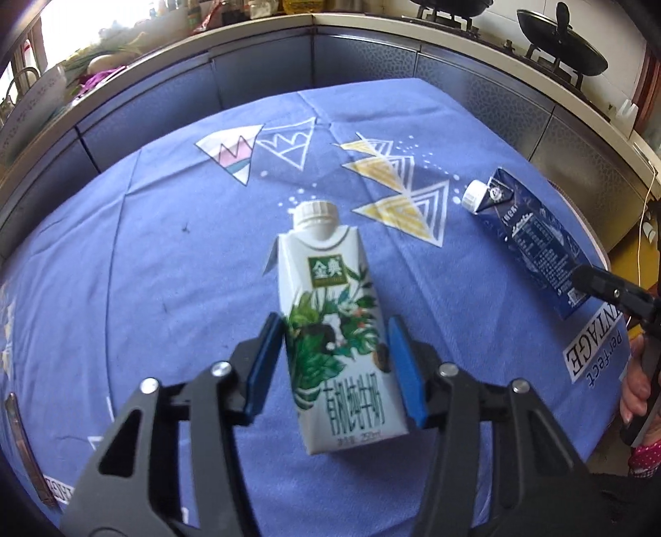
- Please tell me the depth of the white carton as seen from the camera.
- 11.9 centimeters
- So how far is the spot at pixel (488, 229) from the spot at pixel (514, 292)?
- 6.2 centimeters
